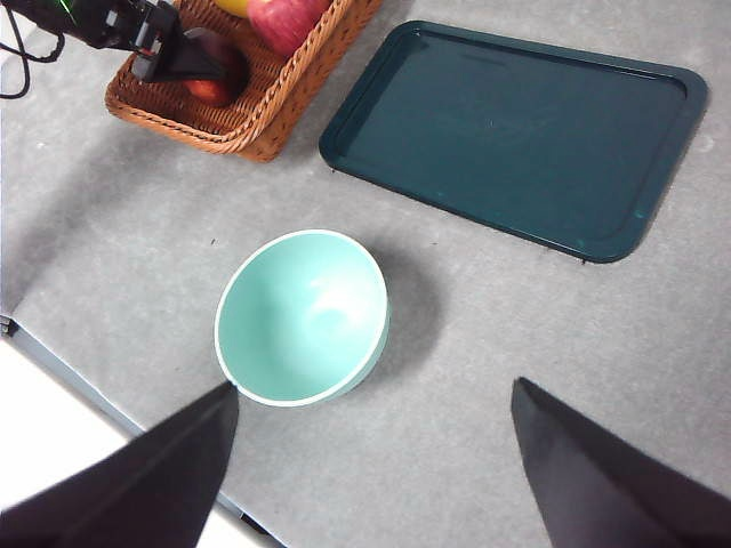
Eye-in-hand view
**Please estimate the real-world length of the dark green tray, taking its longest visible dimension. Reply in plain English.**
The longest side of the dark green tray is approximately 270 millimetres.

